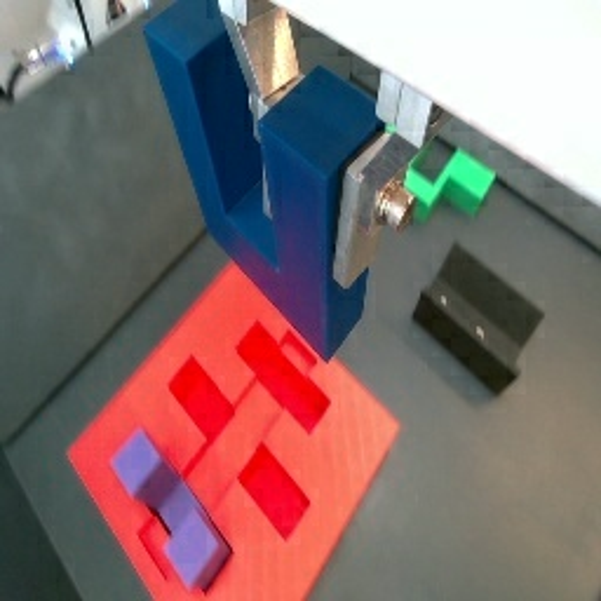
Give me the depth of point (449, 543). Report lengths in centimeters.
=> 36.6
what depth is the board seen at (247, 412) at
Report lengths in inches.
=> 14.8
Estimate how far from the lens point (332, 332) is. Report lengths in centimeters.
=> 17.7
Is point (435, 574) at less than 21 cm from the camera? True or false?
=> false
